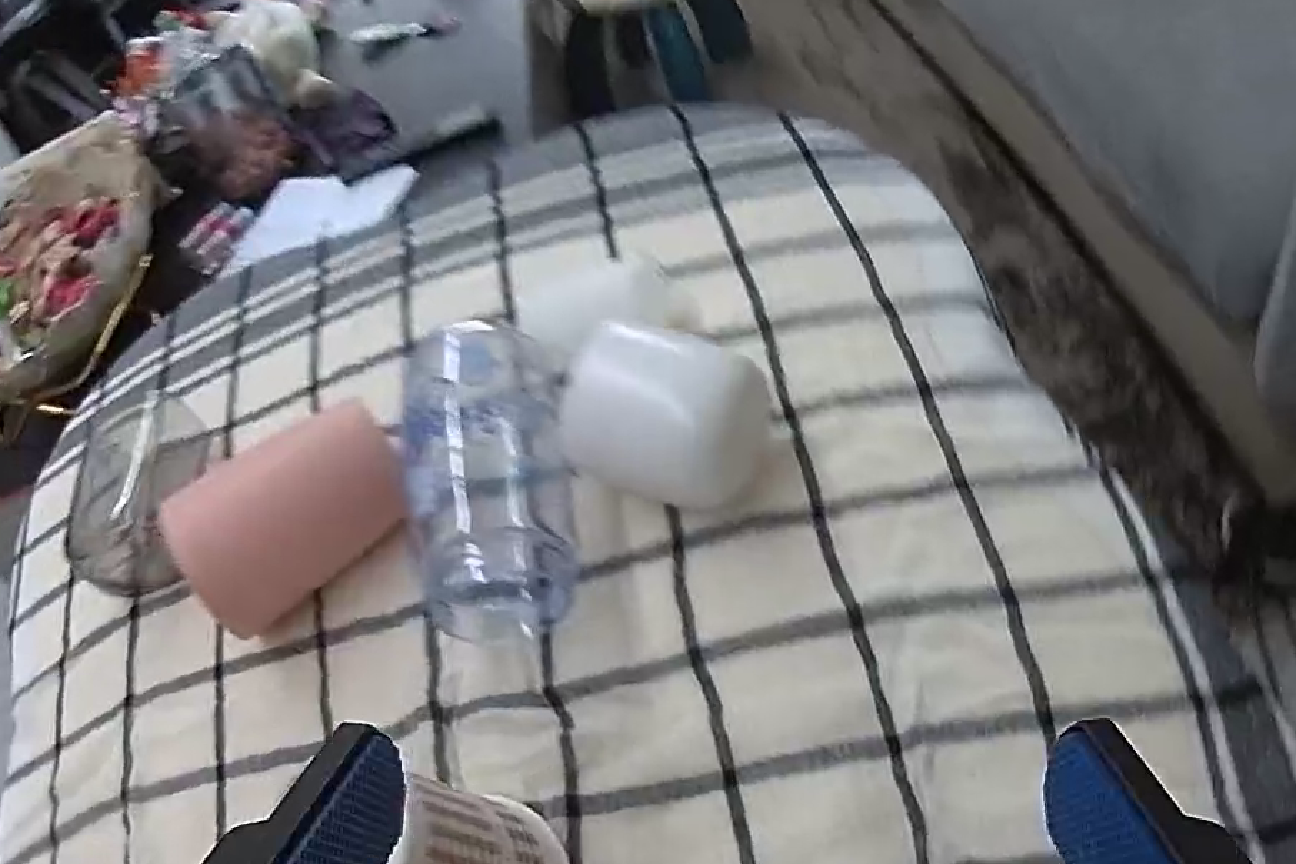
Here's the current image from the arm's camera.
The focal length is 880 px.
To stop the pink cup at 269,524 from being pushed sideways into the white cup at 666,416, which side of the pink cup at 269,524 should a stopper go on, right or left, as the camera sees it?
Right
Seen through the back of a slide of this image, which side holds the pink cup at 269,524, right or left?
Right
